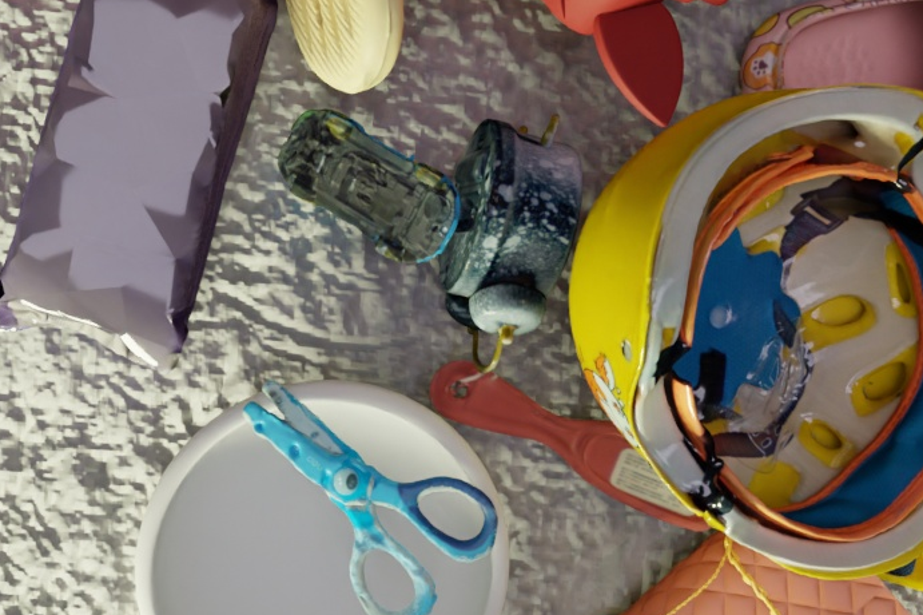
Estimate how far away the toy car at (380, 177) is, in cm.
60.9
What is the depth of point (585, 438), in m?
0.629
